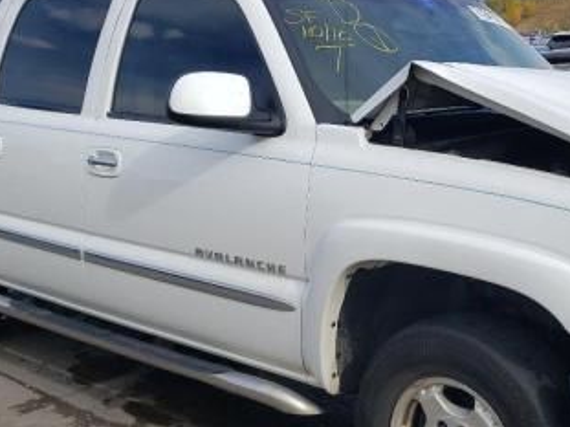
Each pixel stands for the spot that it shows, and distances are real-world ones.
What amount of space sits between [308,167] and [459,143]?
0.51 metres

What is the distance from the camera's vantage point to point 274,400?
11.6ft

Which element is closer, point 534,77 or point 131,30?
point 534,77

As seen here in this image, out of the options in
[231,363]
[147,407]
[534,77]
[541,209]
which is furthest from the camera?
[147,407]

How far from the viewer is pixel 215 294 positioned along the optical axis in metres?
3.74

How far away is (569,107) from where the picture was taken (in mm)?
2914

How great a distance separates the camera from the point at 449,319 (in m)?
3.03

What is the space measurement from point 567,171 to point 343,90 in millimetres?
924

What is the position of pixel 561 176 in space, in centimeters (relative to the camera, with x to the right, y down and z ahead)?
(79, -11, 280)

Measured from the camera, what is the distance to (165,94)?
13.4 feet

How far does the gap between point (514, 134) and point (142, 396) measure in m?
2.42

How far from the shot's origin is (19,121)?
15.6ft

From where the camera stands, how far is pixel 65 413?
4.74 metres

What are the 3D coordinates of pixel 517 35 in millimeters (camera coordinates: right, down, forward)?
(1105, -848, 4677)

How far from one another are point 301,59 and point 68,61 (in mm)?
1466

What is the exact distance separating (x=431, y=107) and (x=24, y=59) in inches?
92.5

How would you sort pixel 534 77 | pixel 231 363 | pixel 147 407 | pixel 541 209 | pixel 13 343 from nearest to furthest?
pixel 541 209 → pixel 534 77 → pixel 231 363 → pixel 147 407 → pixel 13 343

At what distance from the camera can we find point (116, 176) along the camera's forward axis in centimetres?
413

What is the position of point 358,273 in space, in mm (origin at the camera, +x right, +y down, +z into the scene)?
(246, 203, 3344)

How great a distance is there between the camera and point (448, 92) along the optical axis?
3.25 m

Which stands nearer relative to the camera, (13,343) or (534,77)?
(534,77)

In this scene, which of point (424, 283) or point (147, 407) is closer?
point (424, 283)

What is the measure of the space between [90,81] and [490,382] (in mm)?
2366
